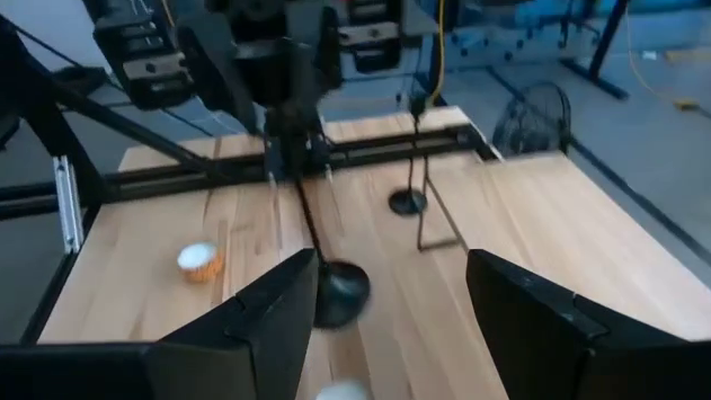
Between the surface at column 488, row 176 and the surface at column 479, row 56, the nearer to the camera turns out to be the surface at column 488, row 176.
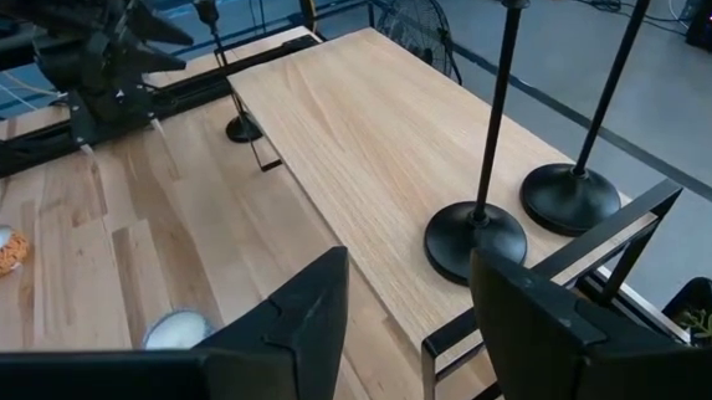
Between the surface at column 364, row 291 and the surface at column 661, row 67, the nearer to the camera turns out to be the surface at column 364, row 291.
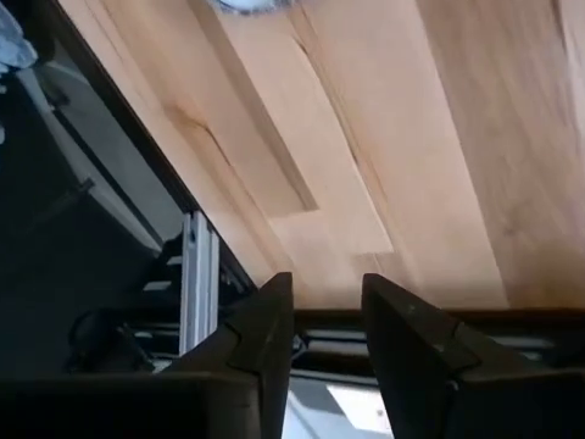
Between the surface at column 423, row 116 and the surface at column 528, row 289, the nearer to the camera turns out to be the surface at column 423, row 116.
